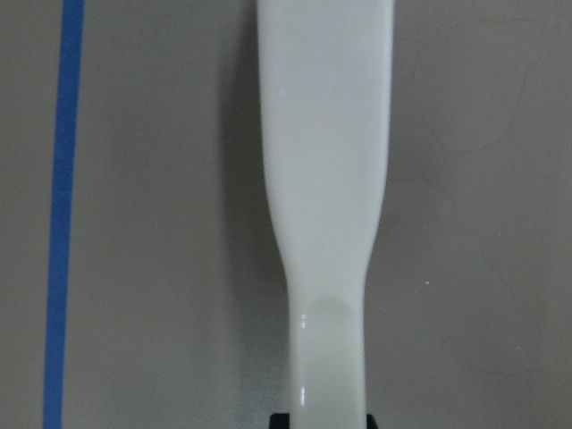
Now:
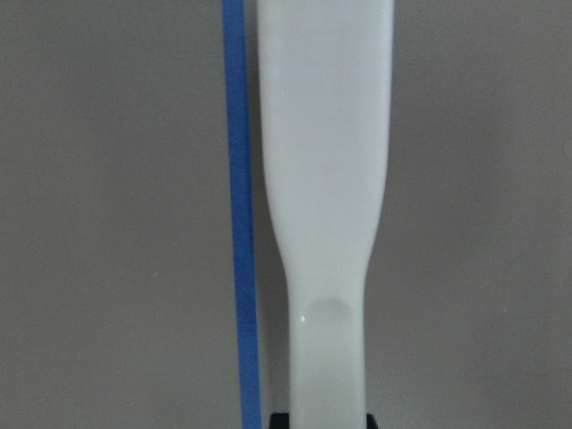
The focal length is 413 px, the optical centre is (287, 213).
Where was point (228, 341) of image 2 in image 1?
[39, 242]
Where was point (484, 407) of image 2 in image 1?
[281, 335]
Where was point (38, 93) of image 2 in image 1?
out of view
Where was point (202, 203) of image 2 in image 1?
[27, 101]
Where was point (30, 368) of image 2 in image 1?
out of view
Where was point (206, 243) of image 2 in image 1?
[27, 141]
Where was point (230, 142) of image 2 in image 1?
[61, 45]
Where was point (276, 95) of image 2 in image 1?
moved
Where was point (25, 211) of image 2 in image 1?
out of view
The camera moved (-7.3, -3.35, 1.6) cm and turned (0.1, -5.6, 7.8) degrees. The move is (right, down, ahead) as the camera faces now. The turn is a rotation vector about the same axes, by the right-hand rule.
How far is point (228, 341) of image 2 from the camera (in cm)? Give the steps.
In image 1: (39, 242)
Lens distortion: small
Corrected for the turn = (39, 242) rotated by (-0.1, 5.6, -7.8) degrees = (97, 270)
Shift in x = 97 - 228 = -131 px
Pixels from centre = 97 - 287 = -190 px
Depth = (focal length · move right - pixels from centre · move ahead) / shift = (413 · (-7.3) - (-190) · 1.6) / (-131) = (-3014.9 - (-304)) / (-131) = -2710.9 / (-131) = 20.7 cm
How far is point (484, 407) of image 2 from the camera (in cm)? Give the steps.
In image 1: (281, 335)
Lens distortion: small
Corrected for the turn = (281, 335) rotated by (-0.1, 5.6, -7.8) degrees = (338, 333)
Shift in x = 338 - 484 = -146 px
Pixels from centre = 338 - 287 = 51 px
Depth = (focal length · move right - pixels from centre · move ahead) / shift = (413 · (-7.3) - 51 · 1.6) / (-146) = (-3014.9 - 81.6) / (-146) = -3096.5 / (-146) = 21.2 cm
